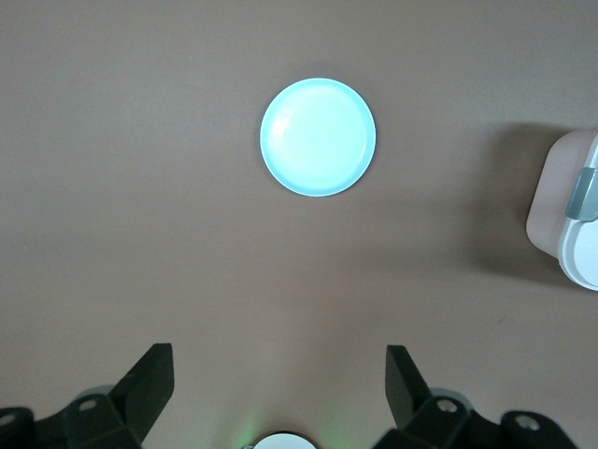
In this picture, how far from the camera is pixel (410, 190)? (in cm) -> 60.6 centimetres.
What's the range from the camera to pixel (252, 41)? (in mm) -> 571 millimetres.
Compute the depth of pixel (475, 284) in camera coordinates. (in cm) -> 63.5 centimetres.
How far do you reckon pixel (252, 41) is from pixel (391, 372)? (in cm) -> 56.5 centimetres.
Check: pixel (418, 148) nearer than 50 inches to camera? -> Yes.
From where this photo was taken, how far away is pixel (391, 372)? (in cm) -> 14.6 centimetres.
